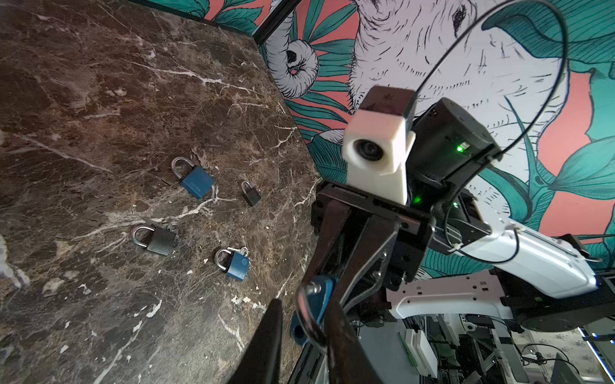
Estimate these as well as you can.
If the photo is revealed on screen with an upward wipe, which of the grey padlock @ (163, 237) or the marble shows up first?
the grey padlock
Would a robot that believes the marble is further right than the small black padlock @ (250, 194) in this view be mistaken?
yes
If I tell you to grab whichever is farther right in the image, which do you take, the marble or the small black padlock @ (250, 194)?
the small black padlock
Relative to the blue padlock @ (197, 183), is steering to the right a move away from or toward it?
away from
